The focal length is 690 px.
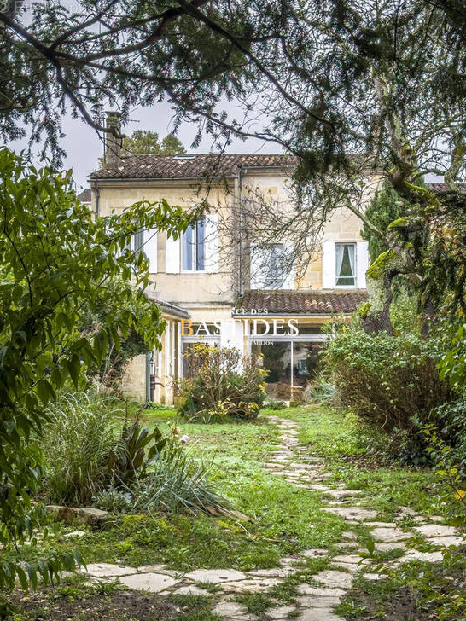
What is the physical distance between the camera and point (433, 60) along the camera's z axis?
4.01 meters

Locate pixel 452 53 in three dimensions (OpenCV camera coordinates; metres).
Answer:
(1.18, -1.38, 3.70)

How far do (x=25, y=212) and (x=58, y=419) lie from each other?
411 cm

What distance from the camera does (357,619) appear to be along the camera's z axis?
12.2 ft

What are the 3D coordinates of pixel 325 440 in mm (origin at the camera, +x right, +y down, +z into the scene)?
(1544, 2170, 11406)

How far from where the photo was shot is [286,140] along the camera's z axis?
13.9ft

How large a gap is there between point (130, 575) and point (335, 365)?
7194mm

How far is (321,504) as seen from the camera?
682cm

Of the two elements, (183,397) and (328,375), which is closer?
(183,397)

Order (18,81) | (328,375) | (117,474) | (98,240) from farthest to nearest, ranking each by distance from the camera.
(328,375) > (117,474) > (18,81) > (98,240)

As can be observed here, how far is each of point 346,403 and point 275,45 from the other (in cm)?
854

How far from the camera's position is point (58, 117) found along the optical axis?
15.0 ft

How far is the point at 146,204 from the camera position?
10.8 feet

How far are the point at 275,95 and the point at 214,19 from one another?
563 mm

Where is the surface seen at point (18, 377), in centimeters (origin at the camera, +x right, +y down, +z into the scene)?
(-71, 22, 228)

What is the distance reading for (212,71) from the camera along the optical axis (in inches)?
162

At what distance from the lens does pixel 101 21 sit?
404 centimetres

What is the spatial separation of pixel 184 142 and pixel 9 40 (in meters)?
1.21

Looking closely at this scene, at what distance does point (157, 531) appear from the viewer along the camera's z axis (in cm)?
527

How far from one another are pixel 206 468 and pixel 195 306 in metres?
14.8

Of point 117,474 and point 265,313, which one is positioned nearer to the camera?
point 117,474

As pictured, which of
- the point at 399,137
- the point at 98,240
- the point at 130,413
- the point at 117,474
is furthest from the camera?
the point at 130,413

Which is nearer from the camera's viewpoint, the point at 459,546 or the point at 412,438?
the point at 459,546
